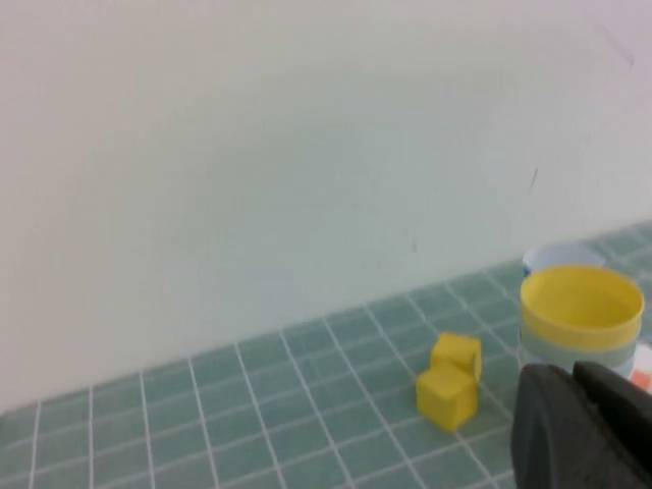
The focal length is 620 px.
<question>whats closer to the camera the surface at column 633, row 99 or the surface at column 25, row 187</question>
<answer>The nearer one is the surface at column 25, row 187.</answer>
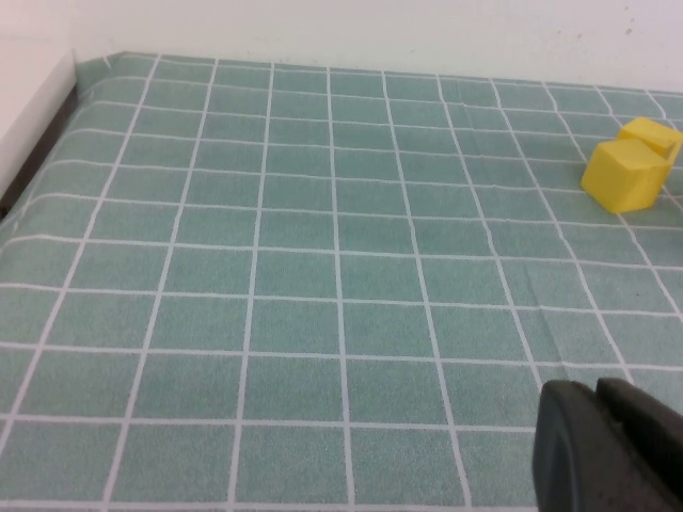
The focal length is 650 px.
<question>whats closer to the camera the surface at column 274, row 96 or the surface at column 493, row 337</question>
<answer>The nearer one is the surface at column 493, row 337.</answer>
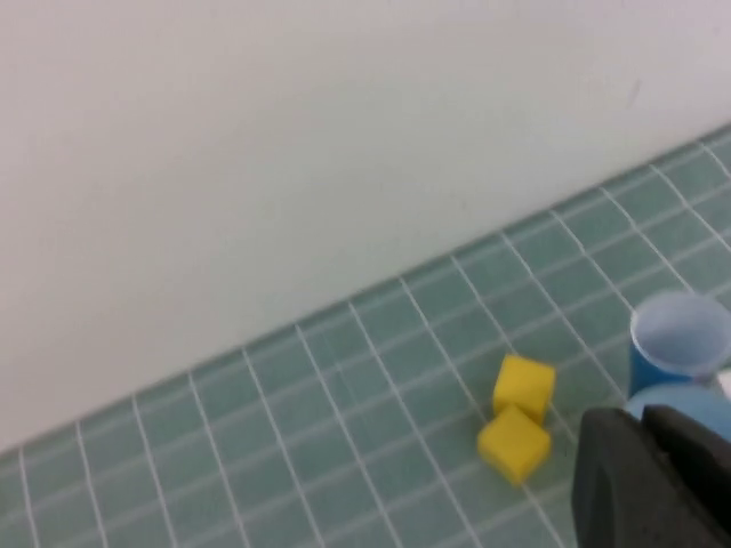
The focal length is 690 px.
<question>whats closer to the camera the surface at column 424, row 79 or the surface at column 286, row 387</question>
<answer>The nearer one is the surface at column 424, row 79.</answer>
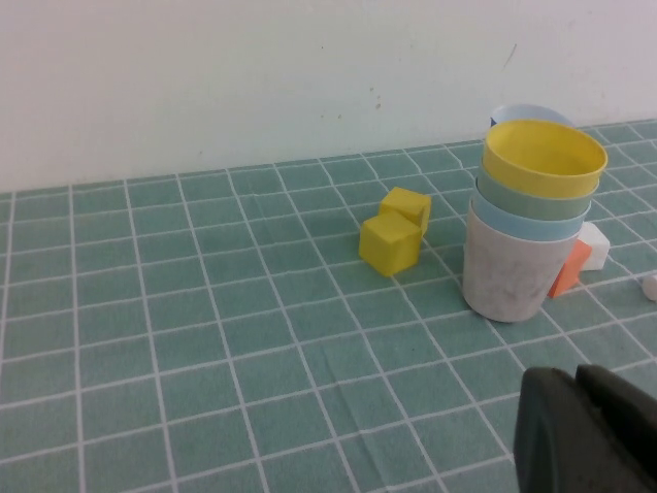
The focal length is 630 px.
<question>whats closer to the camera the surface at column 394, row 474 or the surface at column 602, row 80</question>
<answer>The nearer one is the surface at column 394, row 474.</answer>
